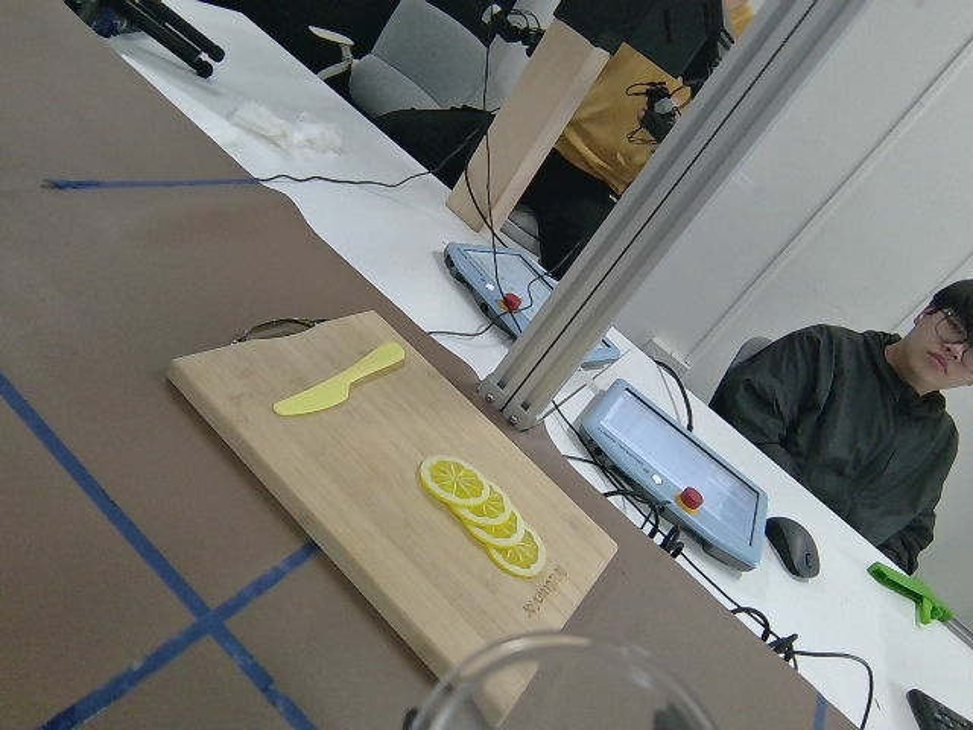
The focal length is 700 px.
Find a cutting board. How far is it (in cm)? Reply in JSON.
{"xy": [339, 464], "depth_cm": 52.0}
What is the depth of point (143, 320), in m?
0.55
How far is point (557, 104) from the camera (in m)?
1.25
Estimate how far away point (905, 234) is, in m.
2.19
